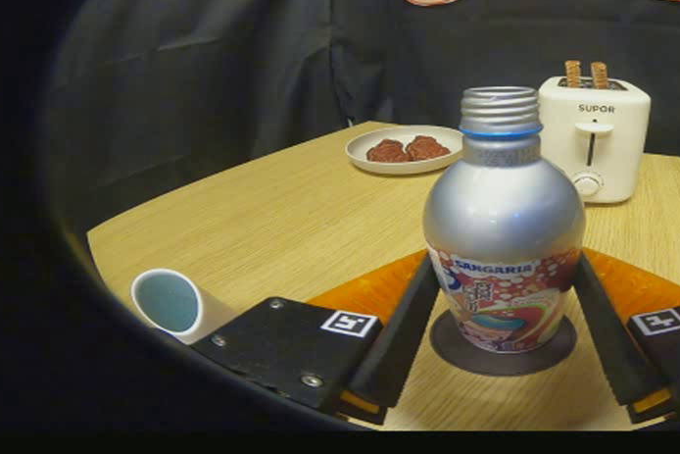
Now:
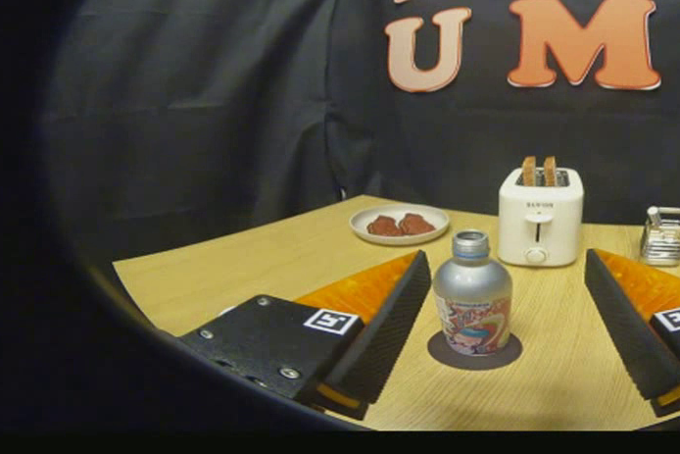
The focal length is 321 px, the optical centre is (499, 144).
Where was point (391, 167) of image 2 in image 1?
[403, 90]
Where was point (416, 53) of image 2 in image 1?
out of view
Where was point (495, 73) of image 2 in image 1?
out of view
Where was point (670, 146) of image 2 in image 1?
out of view
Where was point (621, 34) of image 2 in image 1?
out of view
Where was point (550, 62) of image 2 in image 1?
out of view
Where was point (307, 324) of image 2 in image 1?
on the gripper
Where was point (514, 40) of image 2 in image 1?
out of view
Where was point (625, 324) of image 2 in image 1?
on the gripper
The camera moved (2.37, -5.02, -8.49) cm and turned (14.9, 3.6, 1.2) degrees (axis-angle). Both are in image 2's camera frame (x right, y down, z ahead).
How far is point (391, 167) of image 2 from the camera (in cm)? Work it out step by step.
Match in image 1: (403, 90)
Lens distortion: too large to triangulate
Depth by eye ≈ 103.2 cm
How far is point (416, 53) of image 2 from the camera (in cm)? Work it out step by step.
Match in image 1: out of view, so can't triangulate
Depth by eye ≈ 94.1 cm
